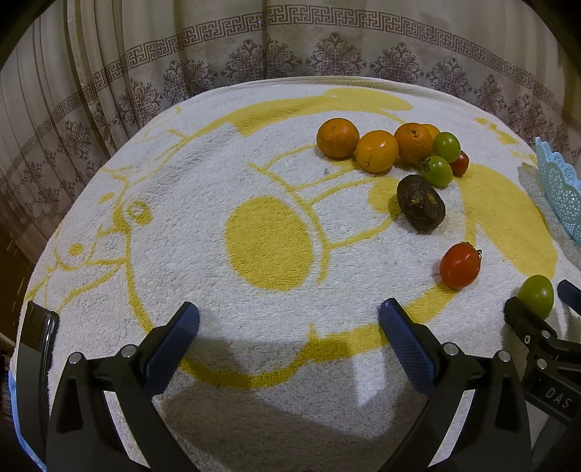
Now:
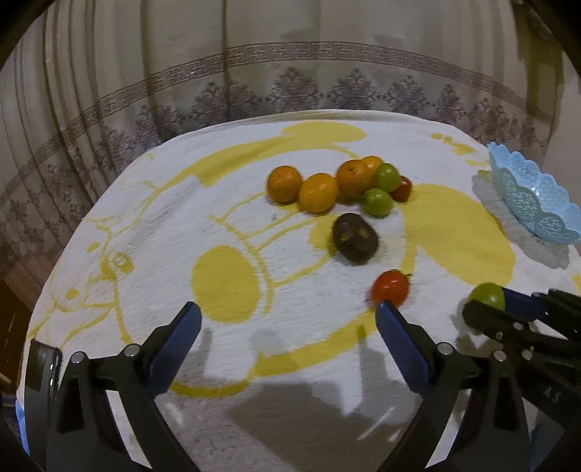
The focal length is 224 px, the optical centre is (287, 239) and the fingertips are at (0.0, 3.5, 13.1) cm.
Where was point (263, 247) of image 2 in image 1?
[315, 201]
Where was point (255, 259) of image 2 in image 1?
[306, 215]
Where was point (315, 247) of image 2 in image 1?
[375, 209]
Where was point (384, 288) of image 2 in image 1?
[456, 262]
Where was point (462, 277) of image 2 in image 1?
[516, 265]
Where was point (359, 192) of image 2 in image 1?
[419, 158]
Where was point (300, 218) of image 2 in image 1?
[355, 176]
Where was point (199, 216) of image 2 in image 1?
[235, 165]
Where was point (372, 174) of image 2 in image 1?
[432, 141]
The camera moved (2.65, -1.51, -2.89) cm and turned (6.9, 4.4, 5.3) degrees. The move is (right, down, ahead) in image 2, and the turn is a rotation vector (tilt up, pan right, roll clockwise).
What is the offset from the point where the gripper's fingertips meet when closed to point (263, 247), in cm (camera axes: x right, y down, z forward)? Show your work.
Same point in image 1: (315, 201)
Lens distortion: small
Without the rotation = (315, 201) rotated by (-6.9, -4.4, -5.3) degrees = (295, 227)
Parallax in x = 295 − 263 = 32 px
Pixels from centre = 295 − 287 = 8 px
Depth = (focal length × move right − pixels from centre × move ahead) / parallax = (224 × 2.65 − 8 × (-2.89)) / 32 = (593.6 − (-23.12)) / 32 = 616.72 / 32 = 19.3 cm
Right of the camera = (x − centre x) × depth / focal length = (263 − 287) × 19.3 / 224 = -2.1 cm
Down from the camera = (y − centre y) × depth / focal length = (247 − 239) × 19.3 / 224 = 0.7 cm
From the fingertips = (right, down, depth) − fingertips = (-2.1, 0.7, 19.3) − (0.0, 3.5, 13.1) = (-2.1, -2.8, 6.2) cm
Would closing now pinch that exact spot? no
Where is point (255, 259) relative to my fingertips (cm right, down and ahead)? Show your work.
Same point in image 1: (306, 215)
Lens distortion: small
Without the rotation = (306, 215) rotated by (-6.9, -4.4, -5.3) degrees = (288, 241)
Parallax in x = 288 − 255 = 33 px
Pixels from centre = 288 − 287 = 1 px
Depth = (focal length × move right − pixels from centre × move ahead) / parallax = (224 × 2.65 − 1 × (-2.89)) / 33 = (593.6 − (-2.89)) / 33 = 596.49 / 33 = 18.1 cm
Right of the camera = (x − centre x) × depth / focal length = (255 − 287) × 18.1 / 224 = -2.6 cm
Down from the camera = (y − centre y) × depth / focal length = (259 − 239) × 18.1 / 224 = 1.6 cm
From the fingertips = (right, down, depth) − fingertips = (-2.6, 1.6, 18.1) − (0.0, 3.5, 13.1) = (-2.6, -1.9, 5.0) cm
Would closing now pinch that exact spot? no
